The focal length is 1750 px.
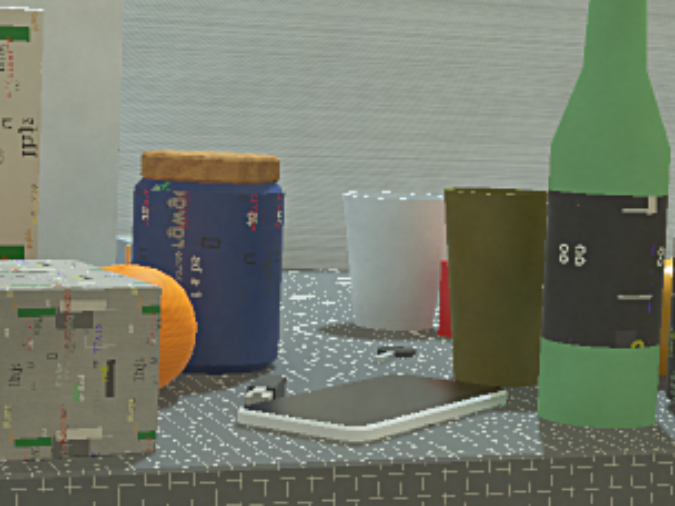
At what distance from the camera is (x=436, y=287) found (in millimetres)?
1199

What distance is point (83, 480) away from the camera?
718mm

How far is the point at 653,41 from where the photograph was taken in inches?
66.09

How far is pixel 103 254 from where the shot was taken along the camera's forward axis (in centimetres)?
113.3

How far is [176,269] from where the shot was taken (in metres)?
0.96

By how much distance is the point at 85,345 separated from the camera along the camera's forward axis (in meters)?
0.74

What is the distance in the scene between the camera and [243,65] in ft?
5.06

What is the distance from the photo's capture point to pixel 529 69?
163.7 centimetres

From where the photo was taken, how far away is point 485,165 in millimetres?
1631
